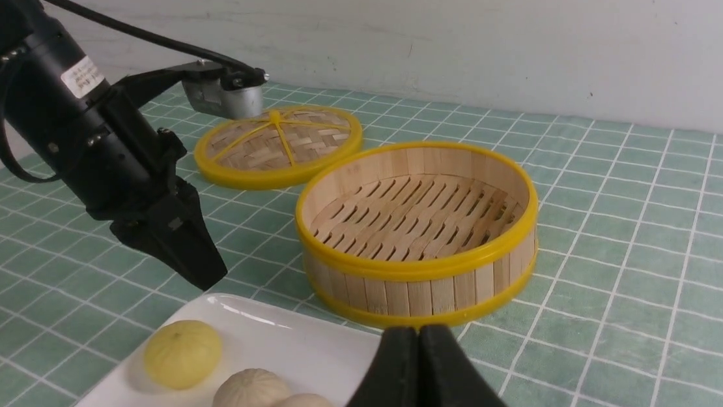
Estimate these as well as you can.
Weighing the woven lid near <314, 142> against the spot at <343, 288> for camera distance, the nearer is the spot at <343, 288>.
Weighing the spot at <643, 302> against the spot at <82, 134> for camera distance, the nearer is the spot at <82, 134>.
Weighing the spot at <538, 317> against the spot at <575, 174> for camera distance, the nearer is the spot at <538, 317>.
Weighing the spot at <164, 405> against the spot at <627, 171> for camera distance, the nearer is the spot at <164, 405>.
